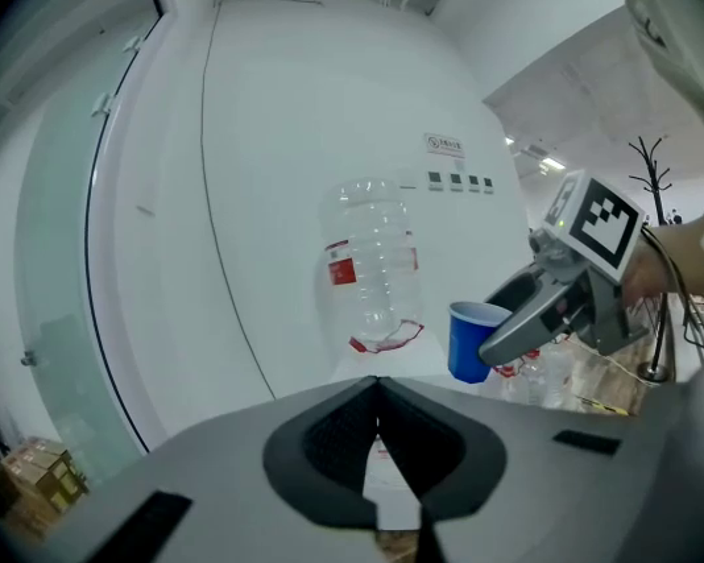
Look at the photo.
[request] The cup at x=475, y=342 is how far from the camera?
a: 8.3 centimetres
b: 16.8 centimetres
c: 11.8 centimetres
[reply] b
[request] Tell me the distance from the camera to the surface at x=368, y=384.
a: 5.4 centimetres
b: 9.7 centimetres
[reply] b
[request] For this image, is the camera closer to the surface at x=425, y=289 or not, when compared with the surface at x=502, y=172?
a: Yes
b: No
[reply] a
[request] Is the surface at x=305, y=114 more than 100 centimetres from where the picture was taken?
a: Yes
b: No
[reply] b
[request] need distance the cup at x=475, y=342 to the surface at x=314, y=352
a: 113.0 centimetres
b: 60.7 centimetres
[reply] b
